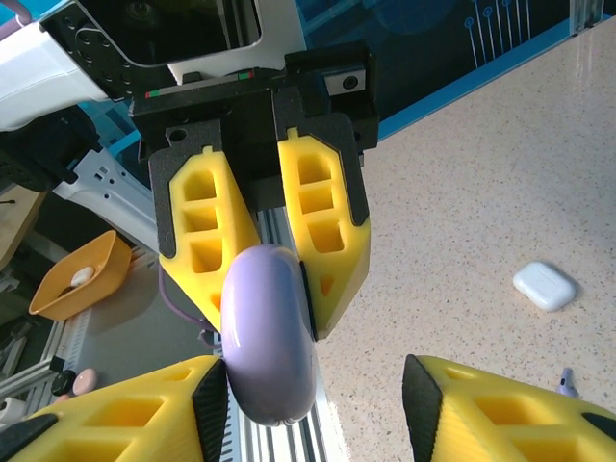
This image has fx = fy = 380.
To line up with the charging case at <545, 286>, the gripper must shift right.
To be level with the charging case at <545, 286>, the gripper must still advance 0.287 meters.
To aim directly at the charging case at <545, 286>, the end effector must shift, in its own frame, down.
